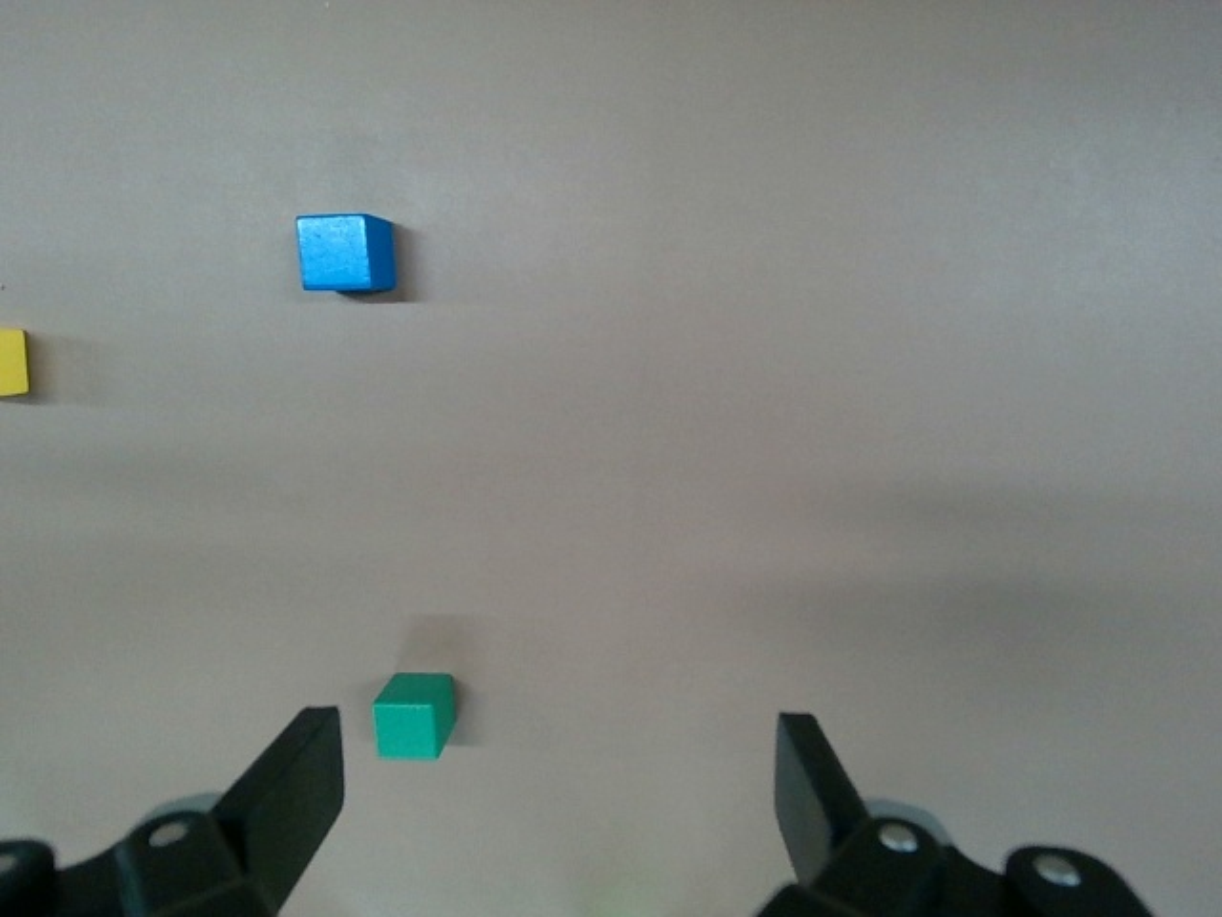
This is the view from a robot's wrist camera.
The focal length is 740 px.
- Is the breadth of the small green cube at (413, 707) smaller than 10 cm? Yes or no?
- Yes
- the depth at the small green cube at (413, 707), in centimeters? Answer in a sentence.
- Along the camera's viewing axis, the small green cube at (413, 707) is 56.1 cm out.
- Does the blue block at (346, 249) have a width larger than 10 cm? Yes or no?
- No
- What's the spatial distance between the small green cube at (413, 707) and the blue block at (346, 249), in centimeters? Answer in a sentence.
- The direct distance between the small green cube at (413, 707) and the blue block at (346, 249) works out to 33.8 cm.
